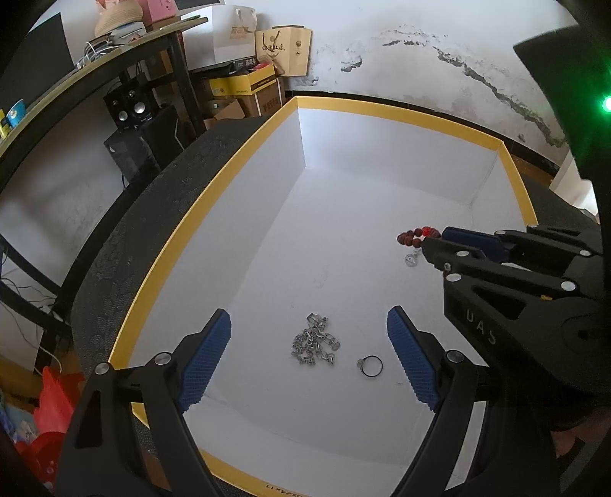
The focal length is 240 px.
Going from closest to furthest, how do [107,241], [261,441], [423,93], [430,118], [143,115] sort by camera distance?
[261,441], [430,118], [107,241], [143,115], [423,93]

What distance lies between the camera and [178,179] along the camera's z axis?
13.26 inches

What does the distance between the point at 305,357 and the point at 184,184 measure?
1.012ft

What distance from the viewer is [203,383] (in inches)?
2.86

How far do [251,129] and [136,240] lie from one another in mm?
294

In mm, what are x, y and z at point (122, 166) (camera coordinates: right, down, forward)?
(-886, -390, 815)

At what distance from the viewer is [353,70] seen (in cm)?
113.5

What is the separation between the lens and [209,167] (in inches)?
13.49

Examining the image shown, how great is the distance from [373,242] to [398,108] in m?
0.145

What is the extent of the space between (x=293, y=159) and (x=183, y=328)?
0.707 ft

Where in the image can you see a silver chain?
(315,340)

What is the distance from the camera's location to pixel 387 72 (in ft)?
3.478

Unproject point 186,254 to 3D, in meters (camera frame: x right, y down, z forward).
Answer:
(-0.080, 0.004, 0.142)

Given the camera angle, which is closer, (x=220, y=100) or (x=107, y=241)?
(x=107, y=241)

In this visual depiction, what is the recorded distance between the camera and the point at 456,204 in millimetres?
254

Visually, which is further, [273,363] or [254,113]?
[254,113]

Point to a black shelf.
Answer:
(115, 73)

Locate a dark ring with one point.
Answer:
[370,366]

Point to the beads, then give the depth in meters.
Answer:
[412,235], 0.168 meters

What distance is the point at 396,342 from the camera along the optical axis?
91 millimetres

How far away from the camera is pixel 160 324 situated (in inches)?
4.97
